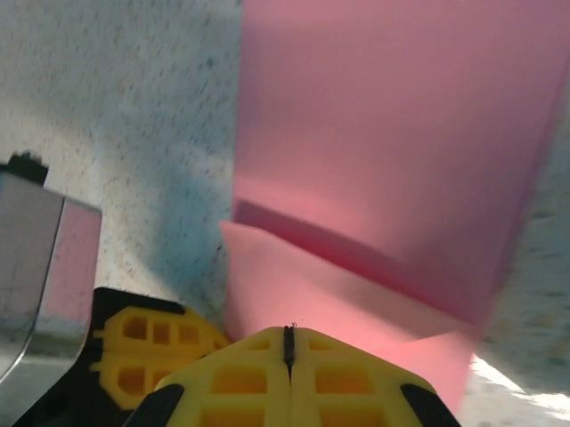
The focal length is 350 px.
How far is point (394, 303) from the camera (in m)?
0.11
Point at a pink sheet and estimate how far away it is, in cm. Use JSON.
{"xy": [396, 117], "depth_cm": 10.0}
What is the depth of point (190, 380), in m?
0.07
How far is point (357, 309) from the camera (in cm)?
11.8
